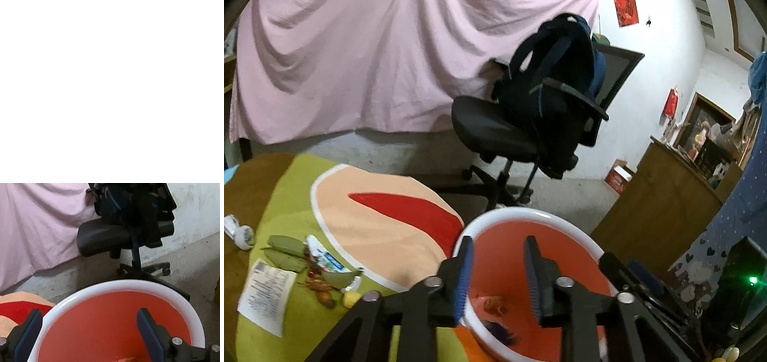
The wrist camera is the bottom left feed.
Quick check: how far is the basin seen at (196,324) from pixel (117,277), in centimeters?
About 108.8 centimeters, straight-line.
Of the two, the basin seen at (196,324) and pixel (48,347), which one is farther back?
Looks like pixel (48,347).
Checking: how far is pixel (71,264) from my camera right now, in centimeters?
Roughly 110.8 centimeters from the viewpoint.
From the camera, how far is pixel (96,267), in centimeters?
It's roughly 118.2 centimeters from the lens.
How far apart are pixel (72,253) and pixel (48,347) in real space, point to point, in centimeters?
About 87.4 centimeters.
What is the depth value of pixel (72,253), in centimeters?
About 104.2 centimeters.
